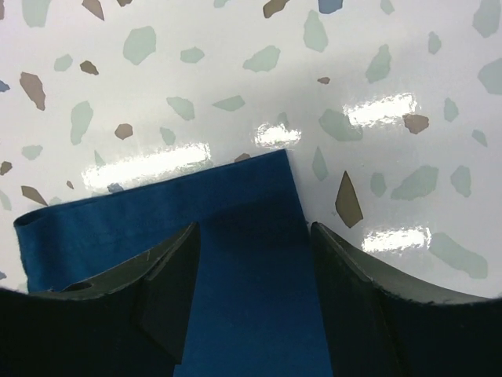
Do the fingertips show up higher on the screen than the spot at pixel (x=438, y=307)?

yes

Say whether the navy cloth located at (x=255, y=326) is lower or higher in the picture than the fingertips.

lower

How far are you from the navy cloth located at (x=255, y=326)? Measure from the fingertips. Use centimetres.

5.8

